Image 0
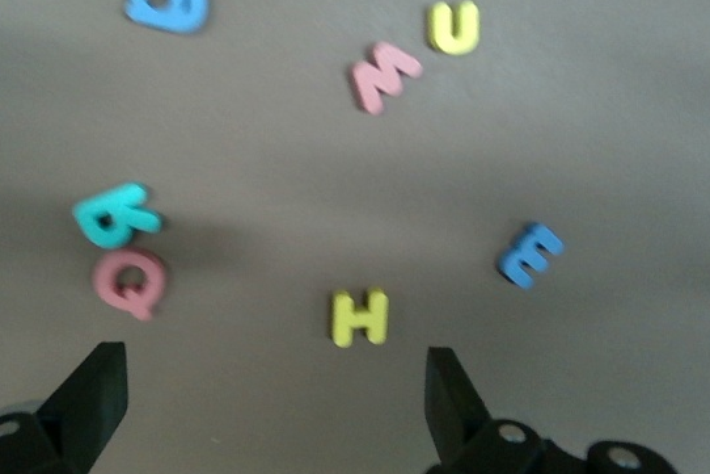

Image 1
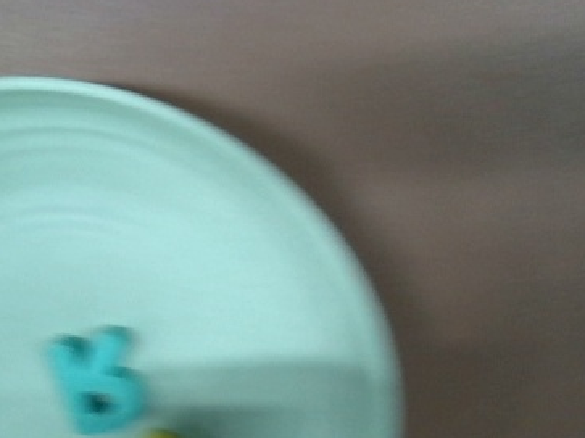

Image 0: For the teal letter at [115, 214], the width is 3.0cm.
